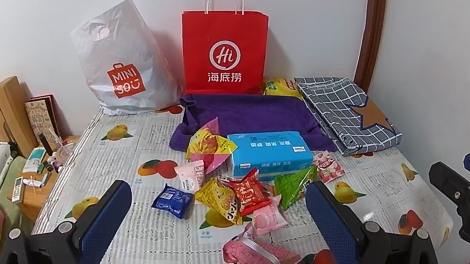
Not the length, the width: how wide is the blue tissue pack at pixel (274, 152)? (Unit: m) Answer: roughly 0.091m
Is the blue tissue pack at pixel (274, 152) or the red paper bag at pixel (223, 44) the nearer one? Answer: the blue tissue pack
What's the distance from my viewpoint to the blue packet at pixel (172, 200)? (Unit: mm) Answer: roughly 320mm
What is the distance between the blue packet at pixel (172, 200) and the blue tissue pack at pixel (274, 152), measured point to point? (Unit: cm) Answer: roughly 19.6cm
